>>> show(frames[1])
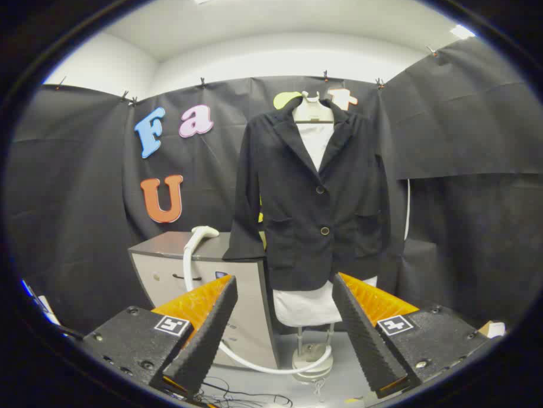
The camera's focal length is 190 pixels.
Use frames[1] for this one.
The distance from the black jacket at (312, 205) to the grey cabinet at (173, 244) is 528 mm.
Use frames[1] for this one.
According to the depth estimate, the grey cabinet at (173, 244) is 638 mm from the camera.
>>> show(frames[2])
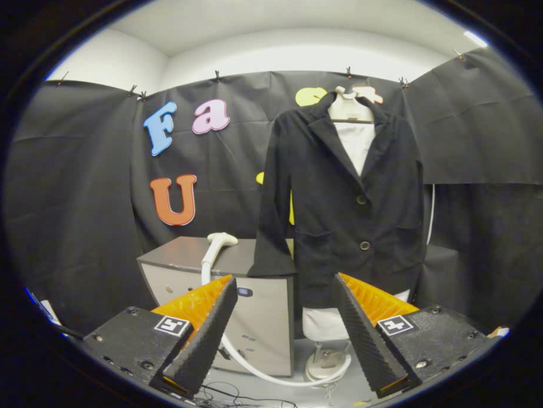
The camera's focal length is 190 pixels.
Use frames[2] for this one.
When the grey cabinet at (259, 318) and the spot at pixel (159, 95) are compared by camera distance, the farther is the spot at pixel (159, 95).
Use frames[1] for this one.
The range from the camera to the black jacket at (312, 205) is 496 mm.
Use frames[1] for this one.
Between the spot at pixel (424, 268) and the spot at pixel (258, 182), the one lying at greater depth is the spot at pixel (424, 268).
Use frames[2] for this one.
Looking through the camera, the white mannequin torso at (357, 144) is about 425 mm away.
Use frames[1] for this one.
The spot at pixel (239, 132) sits 940 mm from the camera.
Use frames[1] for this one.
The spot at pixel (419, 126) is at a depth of 661 mm.
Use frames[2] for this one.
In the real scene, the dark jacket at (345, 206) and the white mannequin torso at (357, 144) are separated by 186 mm, point to point.
